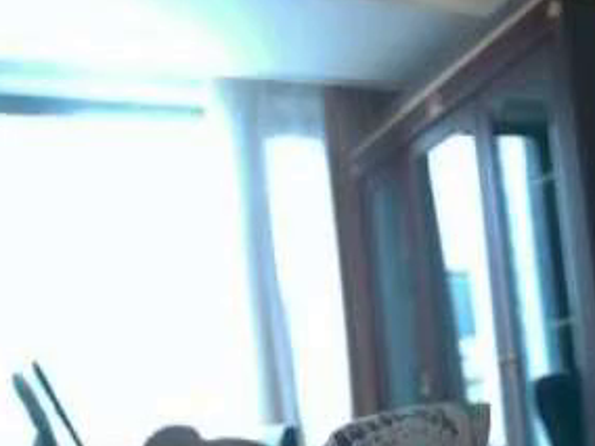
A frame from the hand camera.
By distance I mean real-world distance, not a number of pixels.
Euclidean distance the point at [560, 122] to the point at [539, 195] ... 0.24 meters
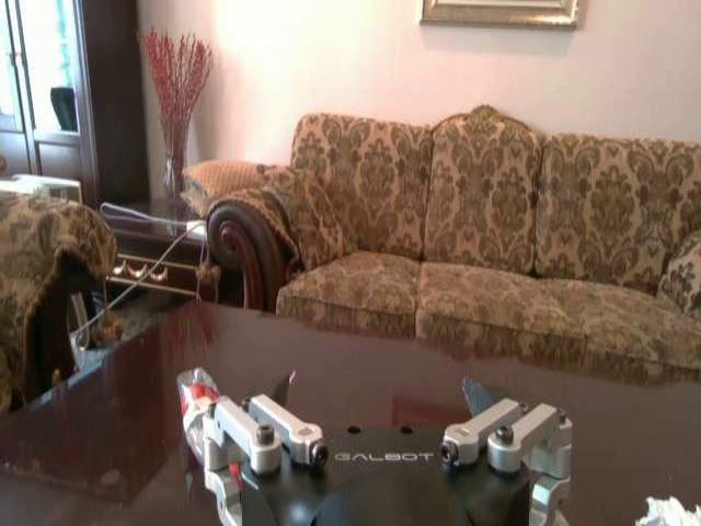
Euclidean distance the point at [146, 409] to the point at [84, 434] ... 0.09 meters
